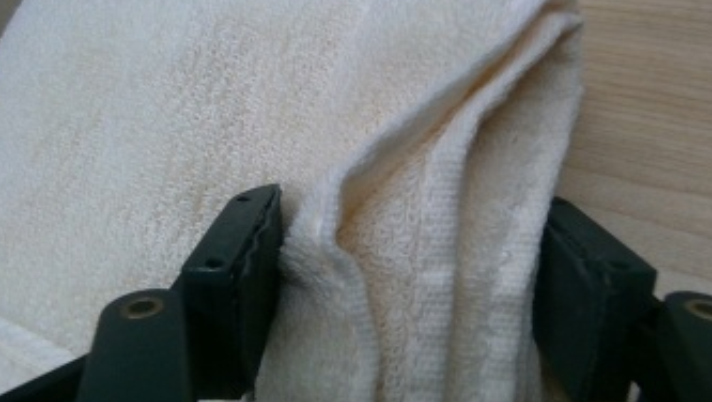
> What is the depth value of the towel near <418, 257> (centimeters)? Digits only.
7.7
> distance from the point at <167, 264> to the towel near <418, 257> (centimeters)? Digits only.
5.4
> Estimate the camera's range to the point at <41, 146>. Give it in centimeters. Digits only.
11.7
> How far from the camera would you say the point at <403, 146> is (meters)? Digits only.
0.081
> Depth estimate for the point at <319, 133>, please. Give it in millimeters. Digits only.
92
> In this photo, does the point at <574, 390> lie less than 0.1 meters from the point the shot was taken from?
Yes.
